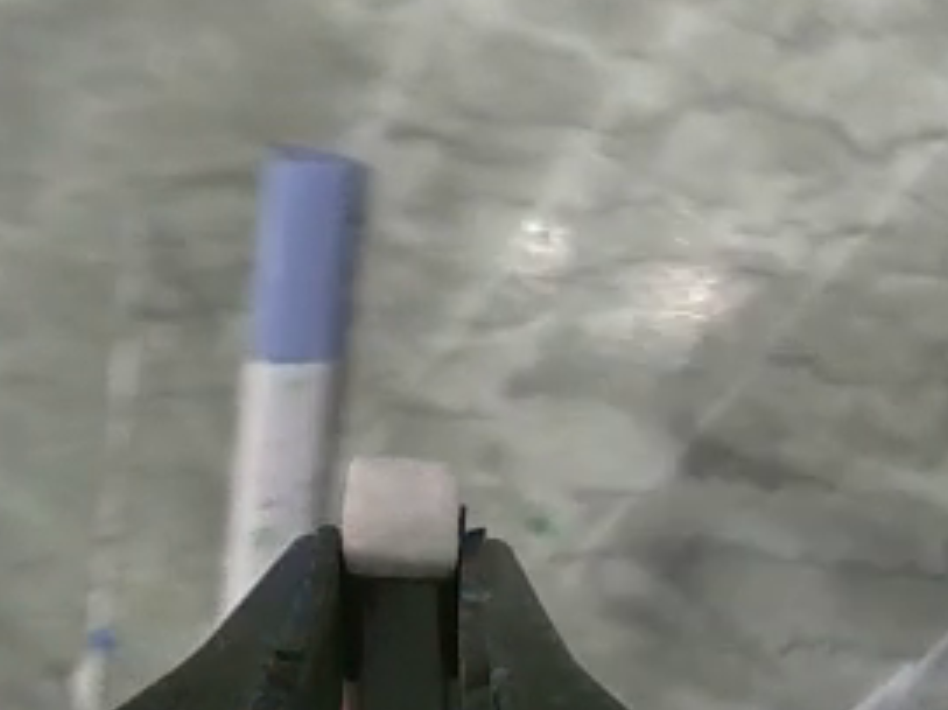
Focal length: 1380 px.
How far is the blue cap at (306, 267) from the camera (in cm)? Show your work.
True span ≈ 3.1 cm
Opposite edges: (299, 360), (315, 151)
Apparent span = √((315 - 299)² + (360 - 151)²) = 210 px
Distance from the camera = focal length · true span / apparent span = 1380 · 3.1 / 210 = 20.4 cm
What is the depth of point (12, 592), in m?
0.27
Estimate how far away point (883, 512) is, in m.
0.17
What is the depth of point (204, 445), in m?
0.23
